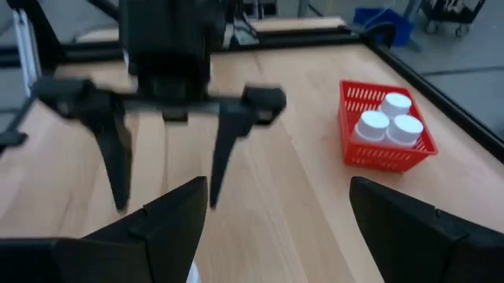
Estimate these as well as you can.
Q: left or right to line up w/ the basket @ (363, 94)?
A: Right, that's it.
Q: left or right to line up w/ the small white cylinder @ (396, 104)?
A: Right, that's it.
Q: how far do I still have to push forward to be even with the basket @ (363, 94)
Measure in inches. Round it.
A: Around 13 inches to go.
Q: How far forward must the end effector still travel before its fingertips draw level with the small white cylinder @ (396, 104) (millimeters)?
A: 253 millimeters or so.
